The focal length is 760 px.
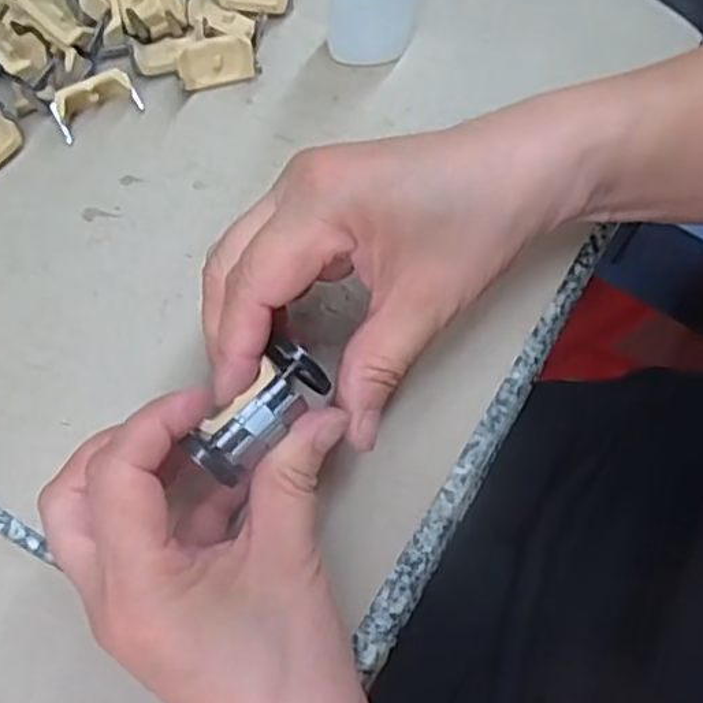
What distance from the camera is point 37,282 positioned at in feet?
0.980

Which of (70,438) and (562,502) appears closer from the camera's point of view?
(70,438)

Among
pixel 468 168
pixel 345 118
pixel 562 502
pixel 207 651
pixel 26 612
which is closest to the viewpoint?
pixel 207 651

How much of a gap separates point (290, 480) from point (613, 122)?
0.153 meters

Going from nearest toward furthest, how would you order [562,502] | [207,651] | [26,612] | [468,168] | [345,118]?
[207,651], [468,168], [26,612], [345,118], [562,502]

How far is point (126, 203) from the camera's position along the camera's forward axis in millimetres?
314

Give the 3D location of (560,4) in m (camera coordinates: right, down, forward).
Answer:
(0.096, -0.159, 0.364)

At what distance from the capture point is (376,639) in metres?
0.271

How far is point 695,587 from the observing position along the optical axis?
0.254 m

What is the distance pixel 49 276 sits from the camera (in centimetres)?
30.0

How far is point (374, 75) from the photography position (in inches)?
13.37

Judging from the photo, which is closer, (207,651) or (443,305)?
(207,651)

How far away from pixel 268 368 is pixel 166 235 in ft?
0.327

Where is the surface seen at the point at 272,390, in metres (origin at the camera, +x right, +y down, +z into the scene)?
(-0.025, 0.013, 0.242)

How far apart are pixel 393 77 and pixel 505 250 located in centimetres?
13.9

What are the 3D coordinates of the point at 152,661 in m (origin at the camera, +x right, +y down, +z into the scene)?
(-0.053, 0.082, 0.197)

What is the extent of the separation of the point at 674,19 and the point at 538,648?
290mm

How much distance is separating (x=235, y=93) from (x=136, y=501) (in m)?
0.199

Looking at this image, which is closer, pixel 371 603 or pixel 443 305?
pixel 443 305

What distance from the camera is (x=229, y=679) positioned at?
19.8cm

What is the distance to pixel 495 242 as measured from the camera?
0.234 metres

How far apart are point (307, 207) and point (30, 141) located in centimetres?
16.3

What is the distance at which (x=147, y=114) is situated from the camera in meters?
0.326
